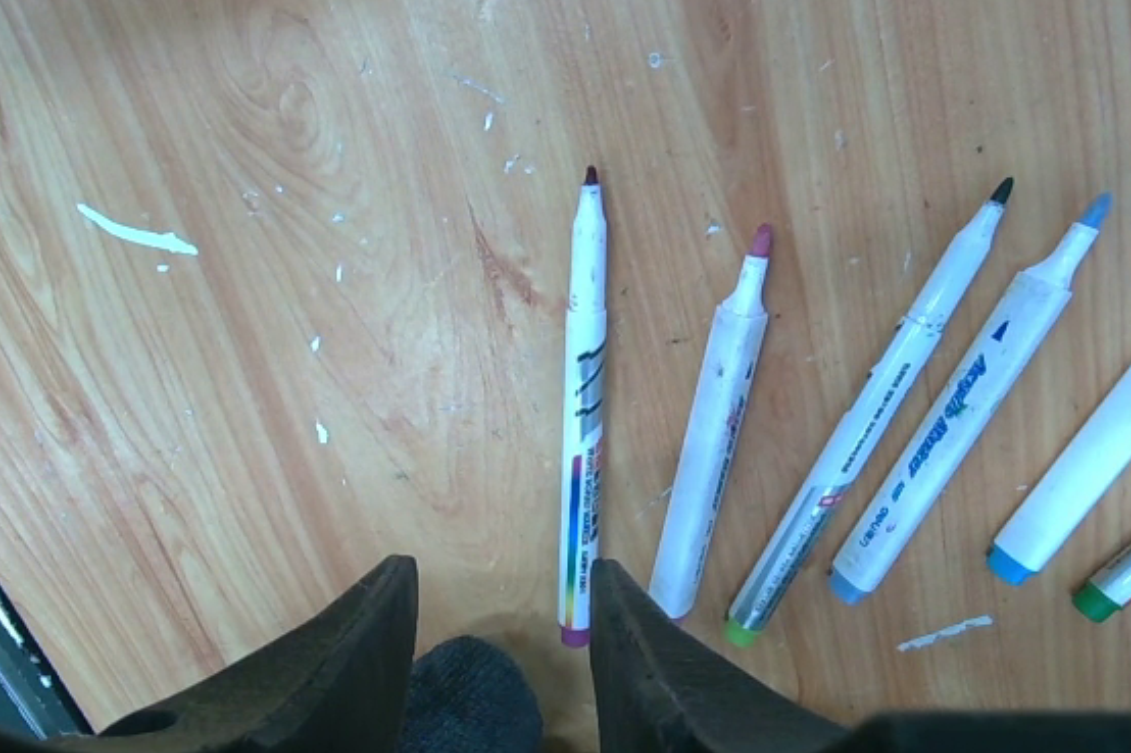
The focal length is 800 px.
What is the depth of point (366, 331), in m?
0.213
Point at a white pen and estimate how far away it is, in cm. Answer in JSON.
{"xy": [1023, 317], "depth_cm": 17.9}
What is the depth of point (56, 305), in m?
0.223
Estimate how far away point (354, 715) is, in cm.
9.6
